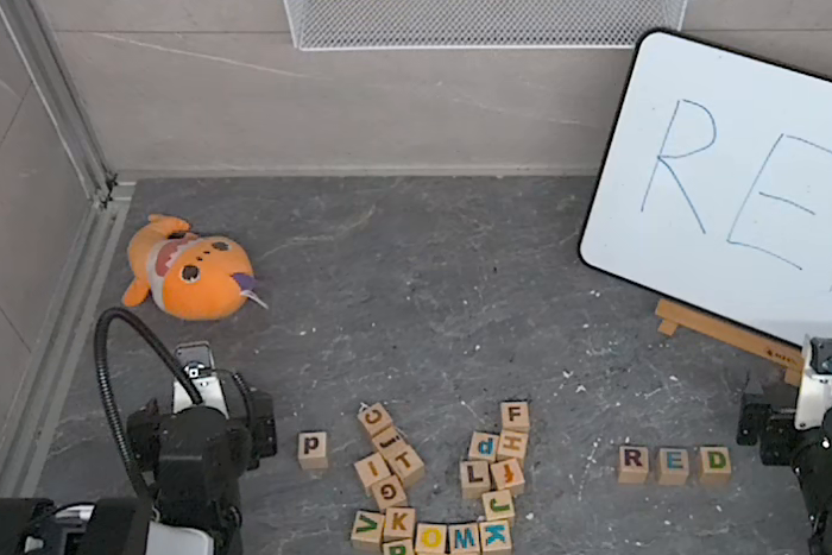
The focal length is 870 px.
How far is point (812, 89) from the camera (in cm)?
88.9
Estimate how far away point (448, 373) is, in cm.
103.1
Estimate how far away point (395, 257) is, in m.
1.147
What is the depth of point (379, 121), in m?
1.213
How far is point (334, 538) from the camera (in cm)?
89.9
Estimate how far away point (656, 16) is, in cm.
98.8
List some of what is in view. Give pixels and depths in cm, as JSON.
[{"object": "wooden block green V", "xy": [366, 527], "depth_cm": 88.1}, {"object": "whiteboard with RED written", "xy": [788, 202], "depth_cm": 94.6}, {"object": "wooden easel stand", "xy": [672, 316], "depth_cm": 103.5}, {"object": "orange plush toy", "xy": [184, 272], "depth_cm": 101.4}]
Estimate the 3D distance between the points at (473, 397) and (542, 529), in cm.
17.3
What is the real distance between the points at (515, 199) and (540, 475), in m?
0.415
